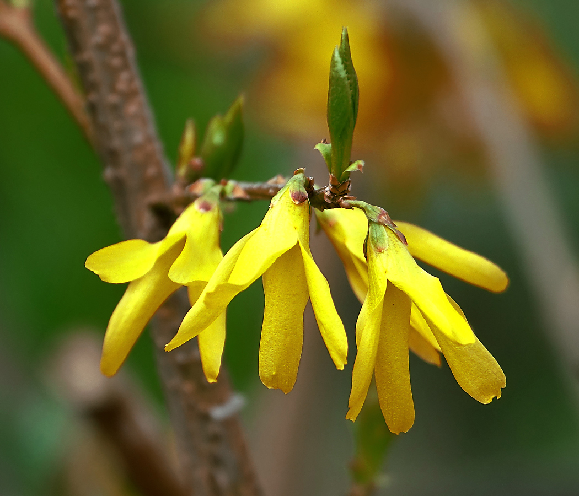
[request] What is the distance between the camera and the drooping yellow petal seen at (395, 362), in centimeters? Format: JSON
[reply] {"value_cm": 10.8}
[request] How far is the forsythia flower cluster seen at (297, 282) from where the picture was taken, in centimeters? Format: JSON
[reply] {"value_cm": 11.1}
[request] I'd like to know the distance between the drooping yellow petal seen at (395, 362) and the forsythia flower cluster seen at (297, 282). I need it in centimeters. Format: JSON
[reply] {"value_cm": 1.5}
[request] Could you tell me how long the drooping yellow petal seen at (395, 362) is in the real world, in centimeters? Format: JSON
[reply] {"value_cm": 1.8}
